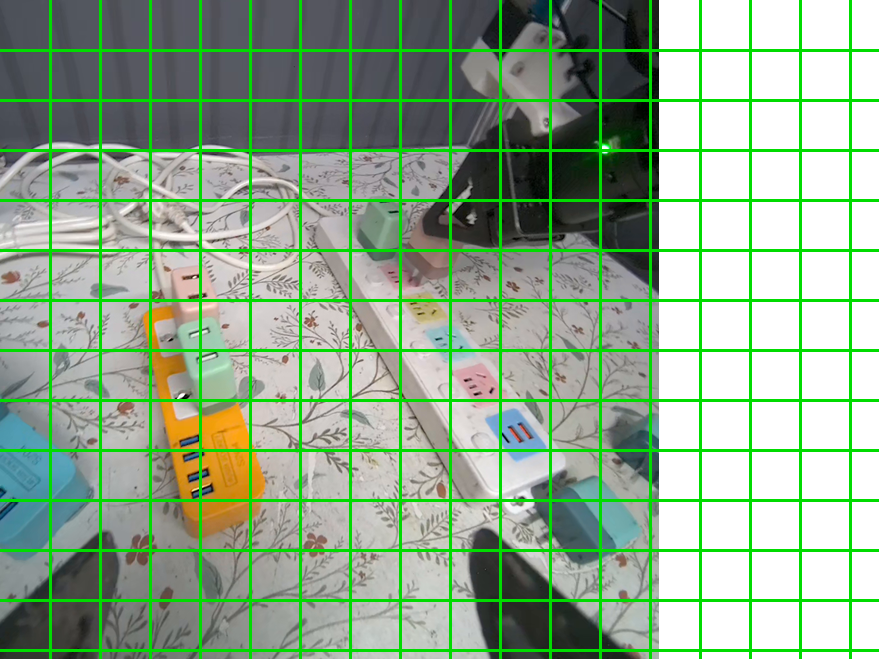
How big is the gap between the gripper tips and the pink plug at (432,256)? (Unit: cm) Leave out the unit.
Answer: 28.9
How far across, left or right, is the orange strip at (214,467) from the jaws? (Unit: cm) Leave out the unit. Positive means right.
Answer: -4.5
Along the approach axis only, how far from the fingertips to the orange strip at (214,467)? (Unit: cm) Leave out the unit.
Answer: 11.1
